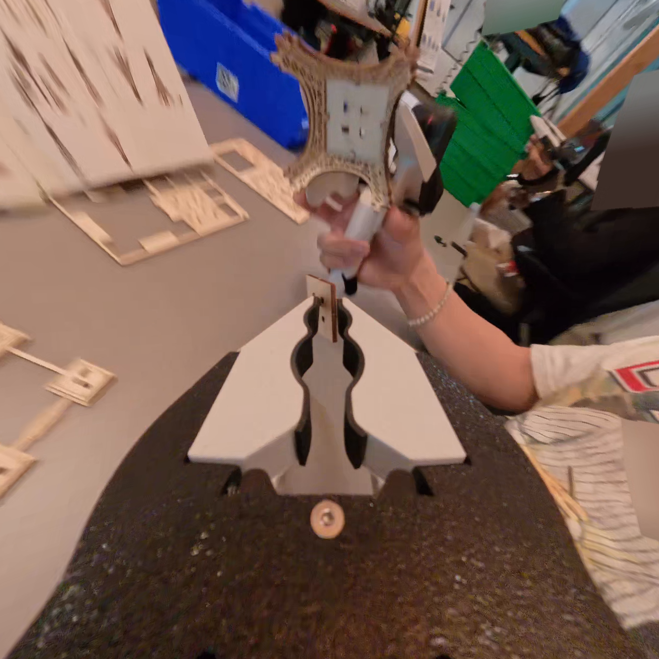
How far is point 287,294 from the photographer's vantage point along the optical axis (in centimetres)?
32.1

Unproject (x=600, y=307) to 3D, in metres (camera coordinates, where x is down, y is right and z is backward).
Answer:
(-0.070, 0.865, -0.882)

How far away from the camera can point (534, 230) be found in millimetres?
879

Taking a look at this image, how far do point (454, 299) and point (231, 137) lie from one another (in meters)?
0.42

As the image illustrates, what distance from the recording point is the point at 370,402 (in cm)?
7.8

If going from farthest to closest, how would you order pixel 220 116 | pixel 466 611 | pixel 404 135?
pixel 220 116
pixel 404 135
pixel 466 611

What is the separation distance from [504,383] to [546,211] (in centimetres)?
76.4

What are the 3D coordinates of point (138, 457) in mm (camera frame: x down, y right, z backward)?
(29, -44, -64)

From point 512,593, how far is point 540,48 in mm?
3079

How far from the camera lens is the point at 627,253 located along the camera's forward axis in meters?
0.75

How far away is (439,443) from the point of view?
0.07 meters

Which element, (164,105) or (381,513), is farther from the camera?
(164,105)

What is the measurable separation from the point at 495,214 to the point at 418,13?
63.8 cm

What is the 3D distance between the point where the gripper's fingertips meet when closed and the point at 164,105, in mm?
333

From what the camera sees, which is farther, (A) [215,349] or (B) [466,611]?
(A) [215,349]

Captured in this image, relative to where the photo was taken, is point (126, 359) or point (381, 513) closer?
point (381, 513)

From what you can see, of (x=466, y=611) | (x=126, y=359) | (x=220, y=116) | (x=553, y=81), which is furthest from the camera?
(x=553, y=81)

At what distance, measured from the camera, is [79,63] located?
0.25m

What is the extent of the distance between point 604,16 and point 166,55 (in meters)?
7.66

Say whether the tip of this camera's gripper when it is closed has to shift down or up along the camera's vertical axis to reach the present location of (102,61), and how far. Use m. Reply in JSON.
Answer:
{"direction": "up", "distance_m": 0.239}

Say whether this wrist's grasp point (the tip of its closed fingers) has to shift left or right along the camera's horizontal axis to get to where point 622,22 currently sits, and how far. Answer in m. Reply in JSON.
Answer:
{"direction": "right", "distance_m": 4.516}

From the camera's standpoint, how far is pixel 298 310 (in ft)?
0.40

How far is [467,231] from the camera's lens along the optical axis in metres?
0.73

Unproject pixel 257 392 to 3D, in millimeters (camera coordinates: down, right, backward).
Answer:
(19, -21, -81)

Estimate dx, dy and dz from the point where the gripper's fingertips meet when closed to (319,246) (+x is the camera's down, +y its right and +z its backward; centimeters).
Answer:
(-6.2, -0.9, -10.3)

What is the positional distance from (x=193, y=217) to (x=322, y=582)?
1.156 ft

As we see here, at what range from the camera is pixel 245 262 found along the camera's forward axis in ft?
1.04
